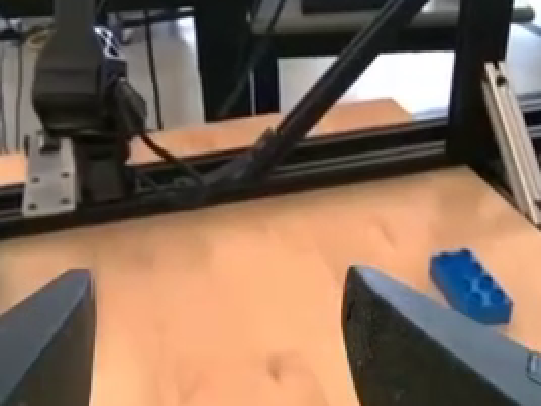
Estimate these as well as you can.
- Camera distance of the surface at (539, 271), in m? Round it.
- Estimated at 0.55 meters.
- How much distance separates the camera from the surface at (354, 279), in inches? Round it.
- 4 inches.
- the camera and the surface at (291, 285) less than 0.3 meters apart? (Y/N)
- N.
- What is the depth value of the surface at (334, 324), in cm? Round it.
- Close to 50 centimeters.
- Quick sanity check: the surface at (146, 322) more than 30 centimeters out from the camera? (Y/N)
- Y.
